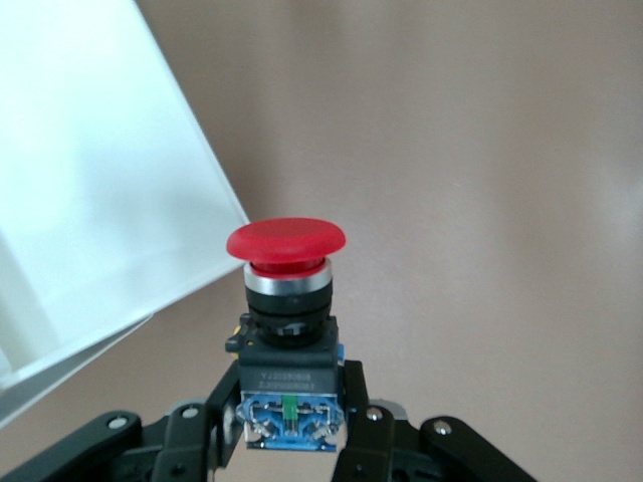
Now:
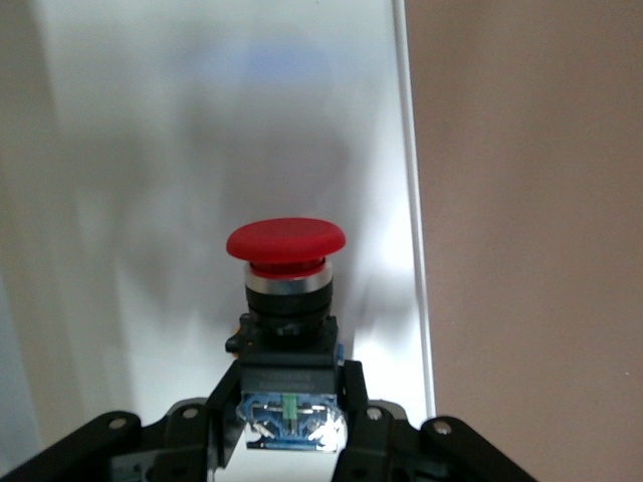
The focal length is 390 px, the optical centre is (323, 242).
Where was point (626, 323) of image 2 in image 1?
[441, 149]
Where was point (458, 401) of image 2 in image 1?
[344, 258]
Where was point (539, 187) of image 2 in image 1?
[332, 71]
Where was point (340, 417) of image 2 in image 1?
moved
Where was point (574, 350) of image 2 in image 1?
[413, 184]
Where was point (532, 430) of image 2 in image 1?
[411, 259]
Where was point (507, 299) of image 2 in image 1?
[346, 163]
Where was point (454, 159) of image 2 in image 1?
[261, 73]
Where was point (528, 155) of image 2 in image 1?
[314, 51]
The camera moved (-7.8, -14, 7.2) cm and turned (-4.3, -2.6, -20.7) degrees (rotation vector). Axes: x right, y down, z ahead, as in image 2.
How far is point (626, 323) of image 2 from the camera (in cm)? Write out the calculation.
Match in image 1: (441, 149)
Lens distortion: small
Corrected for the turn = (441, 149) rotated by (4.3, 2.6, 20.7) degrees = (494, 169)
Disparity in y = 169 - 323 = -154 px
Pixels from centre = 169 - 242 = -73 px
Depth = (focal length * move down - pixels from centre * move ahead) / disparity = (390 * (-14) - (-73) * 7.2) / (-154) = (-5460 - (-525.6)) / (-154) = -4934.4 / (-154) = 32.0 cm
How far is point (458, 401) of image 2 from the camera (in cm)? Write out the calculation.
Match in image 1: (344, 258)
Lens distortion: small
Corrected for the turn = (344, 258) rotated by (4.3, 2.6, 20.7) degrees = (360, 239)
Disparity in y = 239 - 401 = -162 px
Pixels from centre = 239 - 242 = -3 px
Depth = (focal length * move down - pixels from centre * move ahead) / disparity = (390 * (-14) - (-3) * 7.2) / (-162) = (-5460 - (-21.6)) / (-162) = -5438.4 / (-162) = 33.6 cm
